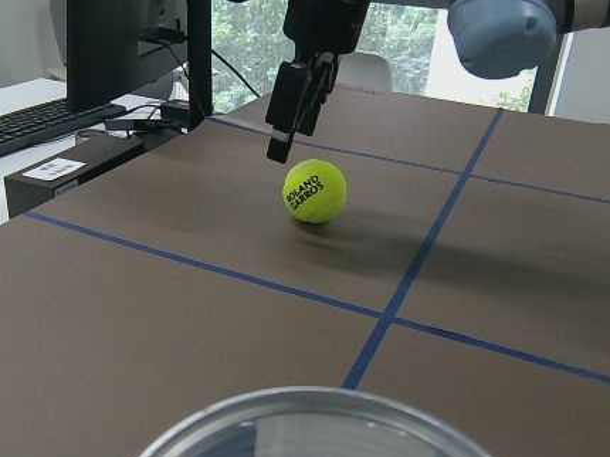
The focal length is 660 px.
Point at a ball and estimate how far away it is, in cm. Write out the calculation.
Location: (315, 185)
Opposite edges: (314, 159), (314, 222)
Span in pixels = 222 - 159 = 63 px
True span ≈ 6.6 cm
Depth = focal length * true span / span in pixels = 660 * 6.6 / 63 = 69.1 cm
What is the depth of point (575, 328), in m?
0.565
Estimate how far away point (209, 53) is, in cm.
112.9
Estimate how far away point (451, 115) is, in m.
1.141
